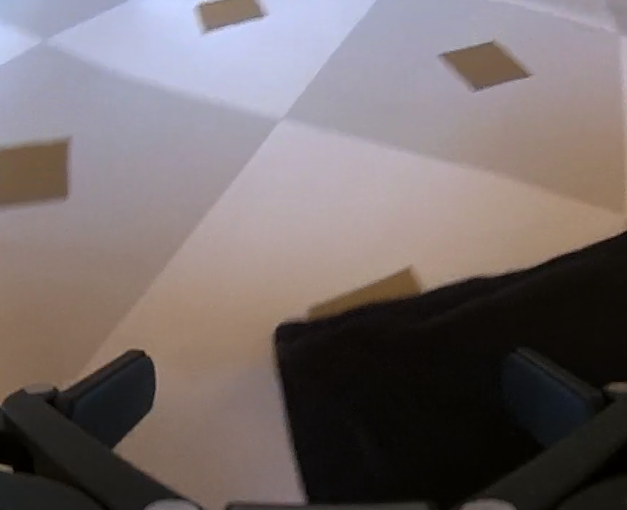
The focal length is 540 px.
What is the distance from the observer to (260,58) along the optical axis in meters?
0.298

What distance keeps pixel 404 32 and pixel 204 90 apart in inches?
5.22

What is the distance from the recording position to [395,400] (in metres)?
0.162

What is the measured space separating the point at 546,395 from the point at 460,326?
2.54 inches

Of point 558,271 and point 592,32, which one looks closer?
point 558,271

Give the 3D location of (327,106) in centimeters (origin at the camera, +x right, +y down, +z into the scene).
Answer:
(0.7, -7.6, 26.9)

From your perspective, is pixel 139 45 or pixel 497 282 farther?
pixel 139 45

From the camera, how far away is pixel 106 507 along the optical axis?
63 millimetres

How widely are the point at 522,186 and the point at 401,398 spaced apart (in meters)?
0.122

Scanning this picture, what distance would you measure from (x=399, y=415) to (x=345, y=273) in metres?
0.064

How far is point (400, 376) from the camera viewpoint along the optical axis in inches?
6.56

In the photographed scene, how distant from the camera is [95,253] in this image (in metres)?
0.202

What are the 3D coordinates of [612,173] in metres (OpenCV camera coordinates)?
(0.147, -0.039, 0.234)

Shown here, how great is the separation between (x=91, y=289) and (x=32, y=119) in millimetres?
118

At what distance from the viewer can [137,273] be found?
200mm

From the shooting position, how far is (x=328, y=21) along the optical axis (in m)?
0.325

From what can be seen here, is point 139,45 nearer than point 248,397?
No

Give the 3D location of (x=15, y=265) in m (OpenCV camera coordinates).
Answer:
(-0.119, 0.005, 0.191)

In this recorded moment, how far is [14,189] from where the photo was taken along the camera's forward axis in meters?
0.215

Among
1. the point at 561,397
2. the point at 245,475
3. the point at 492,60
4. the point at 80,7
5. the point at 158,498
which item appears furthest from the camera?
the point at 80,7

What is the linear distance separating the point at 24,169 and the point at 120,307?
9.4 centimetres

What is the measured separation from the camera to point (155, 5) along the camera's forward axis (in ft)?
1.128

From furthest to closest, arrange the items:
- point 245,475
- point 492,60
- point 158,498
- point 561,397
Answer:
1. point 492,60
2. point 245,475
3. point 561,397
4. point 158,498
